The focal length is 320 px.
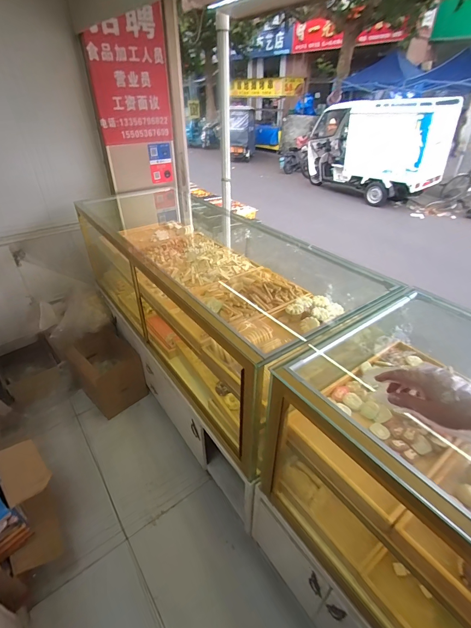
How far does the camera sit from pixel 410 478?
0.516 m

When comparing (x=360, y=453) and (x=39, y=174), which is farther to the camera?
(x=39, y=174)

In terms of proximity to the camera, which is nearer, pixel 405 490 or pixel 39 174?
pixel 405 490

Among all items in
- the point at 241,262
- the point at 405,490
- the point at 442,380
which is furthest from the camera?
the point at 241,262

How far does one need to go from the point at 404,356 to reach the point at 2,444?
5.829ft

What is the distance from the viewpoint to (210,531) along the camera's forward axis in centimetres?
120.1

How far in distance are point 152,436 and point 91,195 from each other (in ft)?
4.267

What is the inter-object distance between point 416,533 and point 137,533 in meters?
1.014

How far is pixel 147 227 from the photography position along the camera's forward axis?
1918 millimetres

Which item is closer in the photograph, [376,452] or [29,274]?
[376,452]

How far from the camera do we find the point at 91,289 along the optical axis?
1.833m

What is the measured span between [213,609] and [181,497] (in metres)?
0.368

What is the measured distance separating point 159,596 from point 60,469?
0.672 m

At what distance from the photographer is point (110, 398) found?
1.592 meters

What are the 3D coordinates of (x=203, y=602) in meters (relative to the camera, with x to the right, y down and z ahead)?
(-0.105, 0.947, 1.041)

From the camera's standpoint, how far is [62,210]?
5.509 ft

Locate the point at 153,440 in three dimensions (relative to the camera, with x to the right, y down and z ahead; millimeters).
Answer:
(-384, 595, 1493)

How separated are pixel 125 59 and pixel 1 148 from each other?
2.311ft

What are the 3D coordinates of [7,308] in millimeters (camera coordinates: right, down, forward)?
(-1214, -31, 1693)

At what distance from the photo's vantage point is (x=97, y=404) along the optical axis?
1.623 metres

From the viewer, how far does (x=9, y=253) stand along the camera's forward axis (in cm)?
162.8

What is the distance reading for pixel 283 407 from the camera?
740 millimetres

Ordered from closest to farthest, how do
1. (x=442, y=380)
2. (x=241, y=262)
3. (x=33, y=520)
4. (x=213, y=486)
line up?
(x=442, y=380), (x=33, y=520), (x=213, y=486), (x=241, y=262)
